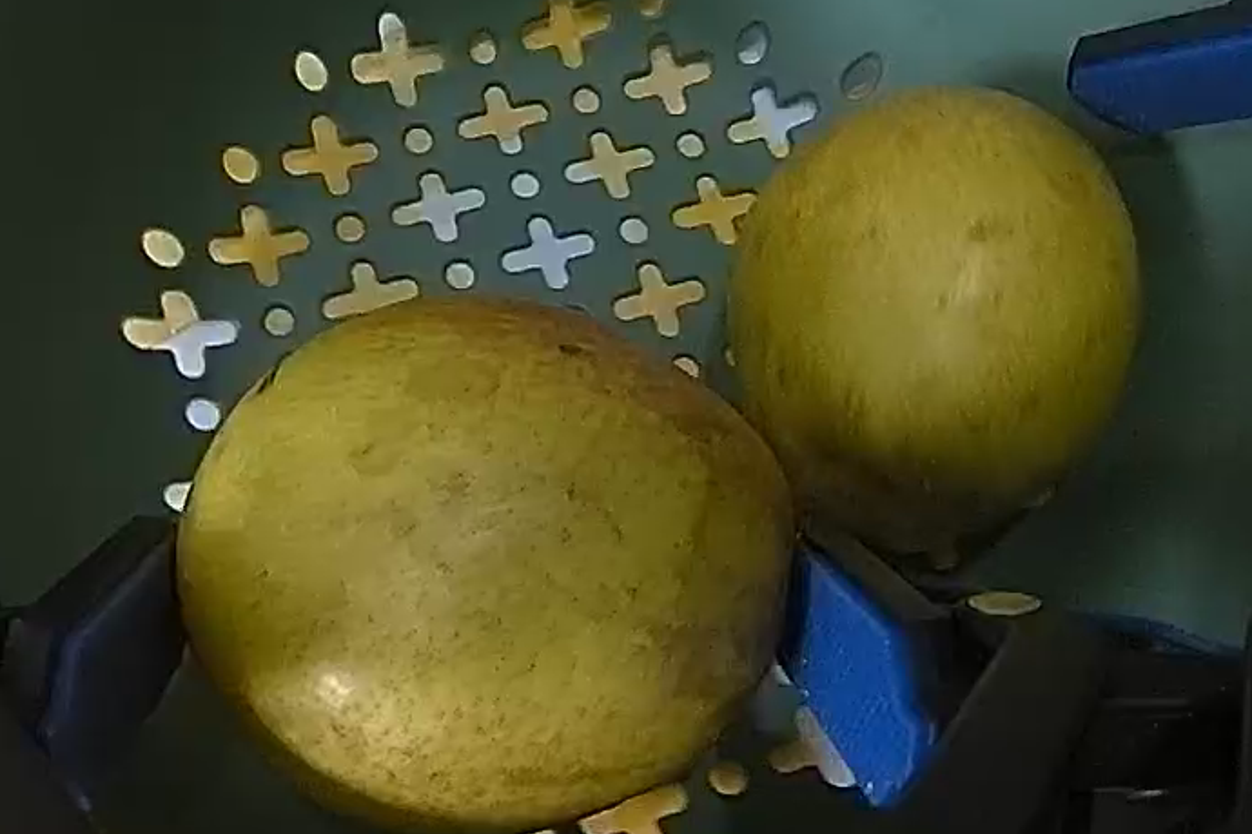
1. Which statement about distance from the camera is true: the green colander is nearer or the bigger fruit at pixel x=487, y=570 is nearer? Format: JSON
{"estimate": "the bigger fruit is nearer"}
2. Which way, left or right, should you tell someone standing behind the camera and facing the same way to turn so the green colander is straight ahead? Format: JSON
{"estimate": "left"}
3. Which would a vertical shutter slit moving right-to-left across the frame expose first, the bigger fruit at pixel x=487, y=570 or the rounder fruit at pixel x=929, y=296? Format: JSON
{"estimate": "the rounder fruit"}
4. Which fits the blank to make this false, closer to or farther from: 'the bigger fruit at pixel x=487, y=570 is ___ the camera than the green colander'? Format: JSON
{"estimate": "farther from"}
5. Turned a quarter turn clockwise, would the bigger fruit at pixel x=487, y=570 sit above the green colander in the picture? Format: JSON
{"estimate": "no"}
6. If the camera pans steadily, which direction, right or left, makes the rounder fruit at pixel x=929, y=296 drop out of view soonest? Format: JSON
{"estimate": "left"}
